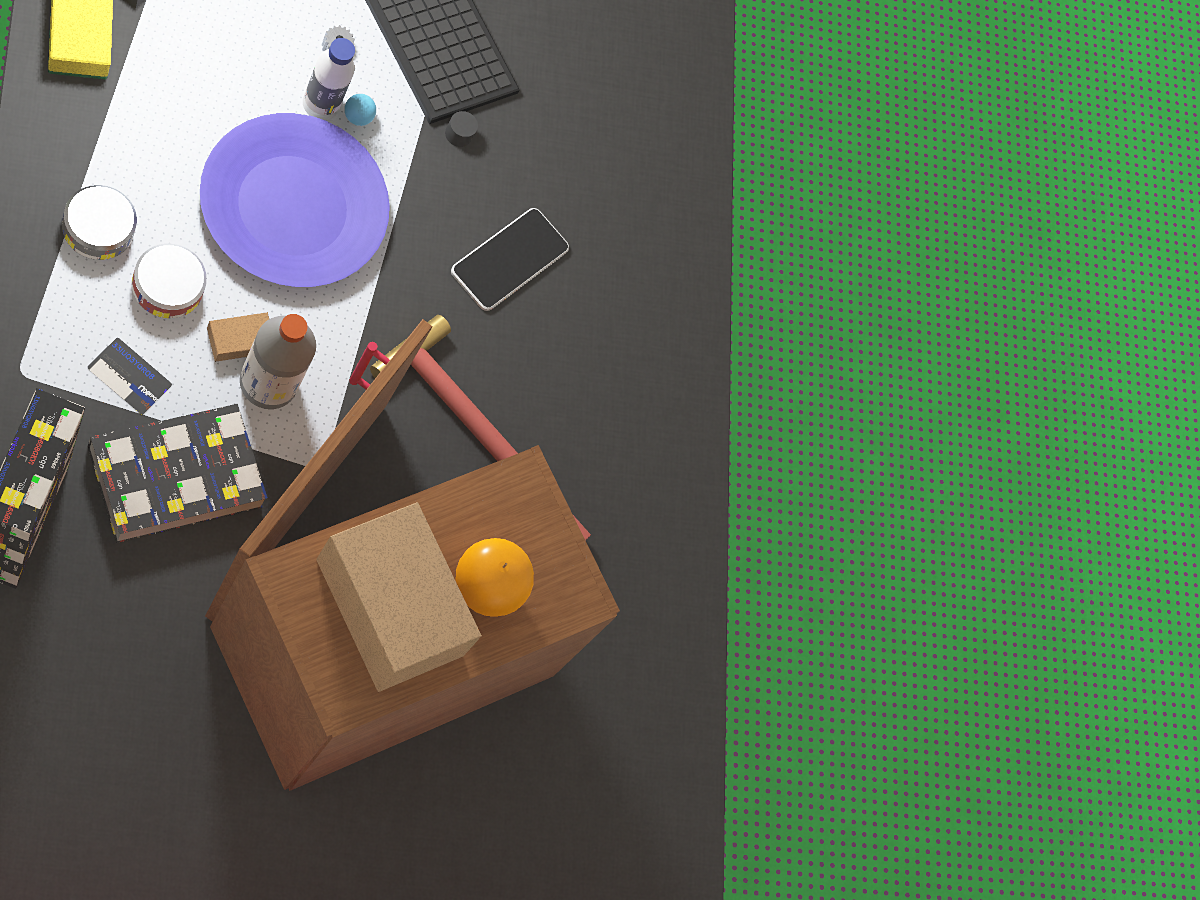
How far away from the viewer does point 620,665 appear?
2.978 meters

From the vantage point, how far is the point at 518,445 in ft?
9.962

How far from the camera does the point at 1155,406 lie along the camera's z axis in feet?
13.535

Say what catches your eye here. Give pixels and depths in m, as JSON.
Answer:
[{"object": "ball", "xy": [360, 109], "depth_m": 3.087}, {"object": "bottle", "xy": [330, 80], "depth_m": 3.016}]

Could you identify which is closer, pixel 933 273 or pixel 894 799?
pixel 894 799

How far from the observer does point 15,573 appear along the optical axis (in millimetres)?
2751

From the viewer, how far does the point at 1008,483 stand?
3.996 m

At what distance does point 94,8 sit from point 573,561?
36.58 inches

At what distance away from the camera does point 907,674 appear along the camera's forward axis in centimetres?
383.0

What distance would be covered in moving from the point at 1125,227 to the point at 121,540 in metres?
2.046

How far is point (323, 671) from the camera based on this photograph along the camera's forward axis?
2.600 m

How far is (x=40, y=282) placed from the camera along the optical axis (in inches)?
115.43

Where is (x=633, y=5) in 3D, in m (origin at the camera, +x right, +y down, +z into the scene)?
(0.044, -0.586, 3.297)

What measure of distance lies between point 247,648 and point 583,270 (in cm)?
70.3

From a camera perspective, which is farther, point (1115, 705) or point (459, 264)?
point (1115, 705)

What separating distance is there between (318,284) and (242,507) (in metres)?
0.299

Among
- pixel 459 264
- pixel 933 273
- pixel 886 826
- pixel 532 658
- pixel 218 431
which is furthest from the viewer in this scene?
pixel 933 273

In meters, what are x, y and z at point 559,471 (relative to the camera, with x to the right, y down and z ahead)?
(-0.049, 0.026, 3.040)
